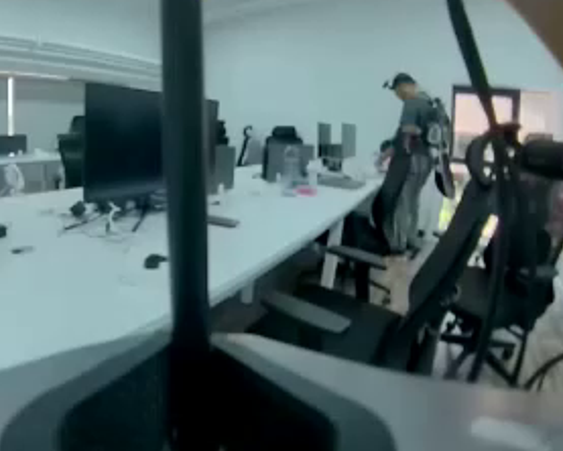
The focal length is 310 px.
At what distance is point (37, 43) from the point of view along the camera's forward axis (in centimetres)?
220.8

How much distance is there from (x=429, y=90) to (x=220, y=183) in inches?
119.37

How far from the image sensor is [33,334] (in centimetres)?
38.2

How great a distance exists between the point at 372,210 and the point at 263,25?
3225 mm

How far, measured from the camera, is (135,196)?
0.96 meters

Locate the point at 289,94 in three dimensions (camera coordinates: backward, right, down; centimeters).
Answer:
(-400.3, 17.1, -175.5)

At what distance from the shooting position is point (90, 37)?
3036 mm

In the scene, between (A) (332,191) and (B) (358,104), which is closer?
(A) (332,191)

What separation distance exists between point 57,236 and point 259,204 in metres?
0.91

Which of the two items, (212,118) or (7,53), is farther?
(7,53)

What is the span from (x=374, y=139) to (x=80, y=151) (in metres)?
3.26

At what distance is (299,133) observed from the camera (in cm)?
408.2

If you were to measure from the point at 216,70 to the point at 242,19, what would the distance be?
2.850ft

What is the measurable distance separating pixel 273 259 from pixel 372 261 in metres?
0.51

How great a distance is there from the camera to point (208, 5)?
13.032 feet

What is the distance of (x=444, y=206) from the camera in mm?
3626

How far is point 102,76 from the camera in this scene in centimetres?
346.6

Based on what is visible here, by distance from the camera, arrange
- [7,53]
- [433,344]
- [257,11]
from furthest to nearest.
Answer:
[257,11] → [7,53] → [433,344]

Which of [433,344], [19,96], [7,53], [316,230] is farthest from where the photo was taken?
[19,96]

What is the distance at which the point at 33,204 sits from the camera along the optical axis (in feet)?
3.35

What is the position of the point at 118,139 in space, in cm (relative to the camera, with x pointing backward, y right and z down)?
(-83.1, -49.6, -27.0)

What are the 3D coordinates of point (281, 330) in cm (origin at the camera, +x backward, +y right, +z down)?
(-105.7, 0.9, 35.8)

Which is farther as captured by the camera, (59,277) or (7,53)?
(7,53)
